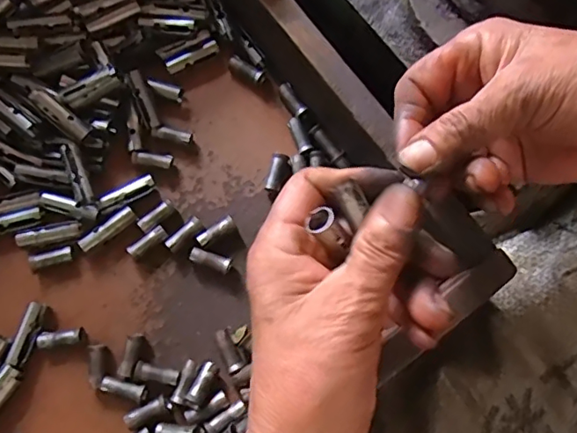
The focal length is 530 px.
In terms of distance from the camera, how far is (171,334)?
32.0 cm

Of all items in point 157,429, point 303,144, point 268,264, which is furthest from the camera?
point 303,144

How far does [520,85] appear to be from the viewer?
21.5 cm

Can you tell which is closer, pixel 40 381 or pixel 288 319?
pixel 288 319

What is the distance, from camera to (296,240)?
0.734 feet

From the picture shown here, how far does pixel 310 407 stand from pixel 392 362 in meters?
0.080

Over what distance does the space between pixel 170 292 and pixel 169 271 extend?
0.013 metres

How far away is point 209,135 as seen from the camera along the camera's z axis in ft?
1.151

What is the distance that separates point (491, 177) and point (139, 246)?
0.202m

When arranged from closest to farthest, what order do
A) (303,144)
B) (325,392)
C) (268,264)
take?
(325,392), (268,264), (303,144)

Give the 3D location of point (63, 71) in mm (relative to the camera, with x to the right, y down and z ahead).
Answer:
(-140, -90, 332)

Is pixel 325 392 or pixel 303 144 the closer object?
pixel 325 392

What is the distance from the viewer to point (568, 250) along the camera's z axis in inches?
12.58

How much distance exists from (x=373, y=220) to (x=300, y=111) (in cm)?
14.9

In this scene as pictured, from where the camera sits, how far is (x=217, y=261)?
0.322 meters

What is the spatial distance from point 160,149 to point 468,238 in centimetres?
19.3

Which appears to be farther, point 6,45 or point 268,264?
point 6,45

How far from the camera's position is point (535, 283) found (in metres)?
0.318

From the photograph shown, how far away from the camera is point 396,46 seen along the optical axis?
33.3 cm

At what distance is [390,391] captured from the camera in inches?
12.49

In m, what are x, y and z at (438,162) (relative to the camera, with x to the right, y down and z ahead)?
(0.065, -0.023, 0.230)

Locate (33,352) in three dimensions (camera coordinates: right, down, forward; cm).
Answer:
(-14.6, 7.8, 30.7)

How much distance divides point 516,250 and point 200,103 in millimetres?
223
